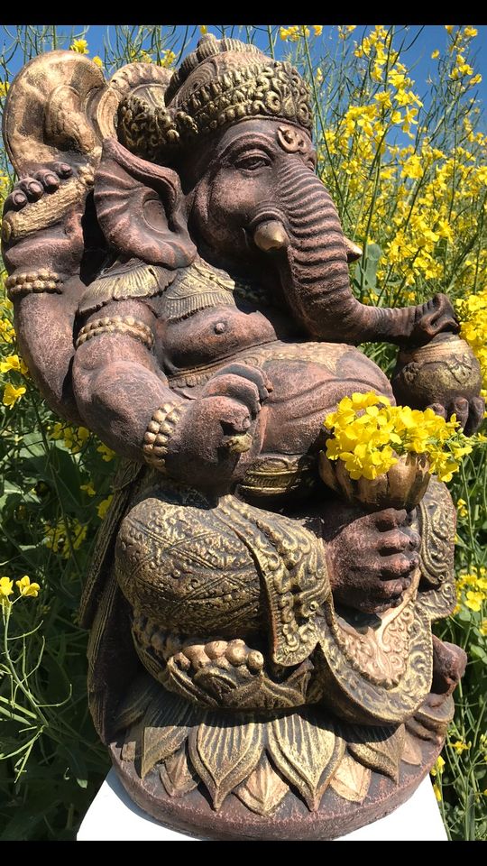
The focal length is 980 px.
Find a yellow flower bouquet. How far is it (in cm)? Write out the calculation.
Location: (388, 451)
Edges: (323, 451), (469, 451)
Size in the image = 469 - 323 = 146 px
True size ≈ 9.4 cm
Distance from the camera = focal length × true size / size in the image = 980 × 9.4 / 146 = 63.1 cm
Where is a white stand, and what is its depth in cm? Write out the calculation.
Location: (142, 826)
Edges: (83, 821), (440, 821)
Size in the image = 440 - 83 = 357 px
True size ≈ 25.1 cm
Distance from the camera = focal length × true size / size in the image = 980 × 25.1 / 357 = 68.9 cm
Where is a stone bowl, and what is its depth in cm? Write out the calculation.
Location: (382, 486)
Edges: (322, 479), (427, 483)
Size in the image = √((427 - 322)² + (483 - 479)²) = 105 px
True size ≈ 7.0 cm
Distance from the camera = focal length × true size / size in the image = 980 × 7.0 / 105 = 65.3 cm
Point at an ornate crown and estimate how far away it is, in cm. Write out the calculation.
Location: (213, 98)
Edges: (117, 127), (298, 73)
Size in the image = √((298 - 117)² + (127 - 73)²) = 189 px
True size ≈ 13.5 cm
Distance from the camera = focal length × true size / size in the image = 980 × 13.5 / 189 = 70.0 cm
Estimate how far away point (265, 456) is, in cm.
67.8
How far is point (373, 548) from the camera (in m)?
0.665
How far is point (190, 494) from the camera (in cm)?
66.0
